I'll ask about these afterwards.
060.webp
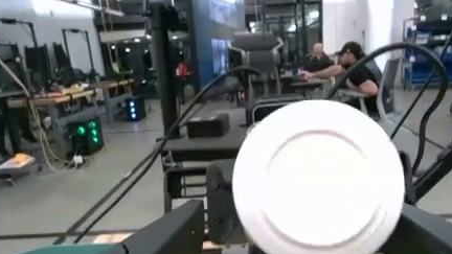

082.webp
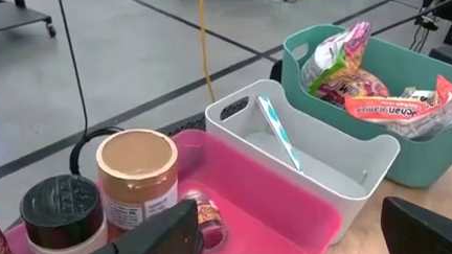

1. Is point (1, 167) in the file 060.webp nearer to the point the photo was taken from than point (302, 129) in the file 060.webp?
no
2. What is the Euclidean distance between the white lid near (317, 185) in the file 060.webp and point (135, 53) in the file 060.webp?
6.38 m
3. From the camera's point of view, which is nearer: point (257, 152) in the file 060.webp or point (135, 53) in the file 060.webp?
point (257, 152) in the file 060.webp
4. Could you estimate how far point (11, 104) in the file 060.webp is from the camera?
4.07 m
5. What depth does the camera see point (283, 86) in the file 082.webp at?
0.46 m
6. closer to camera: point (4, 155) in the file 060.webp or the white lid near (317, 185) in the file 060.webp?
the white lid near (317, 185) in the file 060.webp
